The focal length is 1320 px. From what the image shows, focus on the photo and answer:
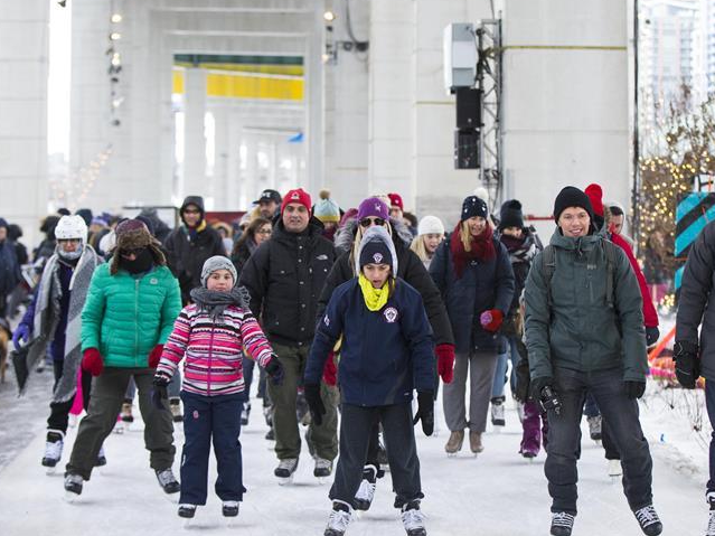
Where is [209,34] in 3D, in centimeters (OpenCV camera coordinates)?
(-698, -1105, 6248)

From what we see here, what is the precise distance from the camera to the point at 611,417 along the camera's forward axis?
707 centimetres

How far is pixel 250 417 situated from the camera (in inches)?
488

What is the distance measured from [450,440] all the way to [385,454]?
3.91 ft

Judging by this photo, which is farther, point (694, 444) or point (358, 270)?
point (694, 444)

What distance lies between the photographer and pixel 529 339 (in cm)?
705

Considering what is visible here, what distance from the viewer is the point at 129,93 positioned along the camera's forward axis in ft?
176

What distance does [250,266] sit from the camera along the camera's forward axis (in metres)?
8.95

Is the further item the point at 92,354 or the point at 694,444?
the point at 694,444

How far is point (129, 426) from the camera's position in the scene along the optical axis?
38.9 ft

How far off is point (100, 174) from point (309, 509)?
4283 centimetres

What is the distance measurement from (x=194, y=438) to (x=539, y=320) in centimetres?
218

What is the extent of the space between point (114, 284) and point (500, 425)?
4.54 metres

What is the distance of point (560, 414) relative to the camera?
710cm

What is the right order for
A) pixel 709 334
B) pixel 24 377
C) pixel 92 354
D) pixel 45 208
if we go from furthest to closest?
pixel 45 208 > pixel 24 377 > pixel 92 354 > pixel 709 334

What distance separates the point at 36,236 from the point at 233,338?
23.6 metres

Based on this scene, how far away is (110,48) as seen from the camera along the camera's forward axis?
47692 millimetres

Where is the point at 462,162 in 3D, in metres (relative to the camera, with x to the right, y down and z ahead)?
(1.51, -1.51, 19.04)

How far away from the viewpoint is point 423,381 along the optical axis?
23.3 feet

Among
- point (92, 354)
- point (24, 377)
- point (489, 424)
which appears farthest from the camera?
point (489, 424)

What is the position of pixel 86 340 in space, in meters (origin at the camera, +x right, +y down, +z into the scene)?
(-1.69, 0.45, 8.24)

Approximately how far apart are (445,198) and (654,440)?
15.7 metres

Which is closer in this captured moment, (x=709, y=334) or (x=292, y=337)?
(x=709, y=334)
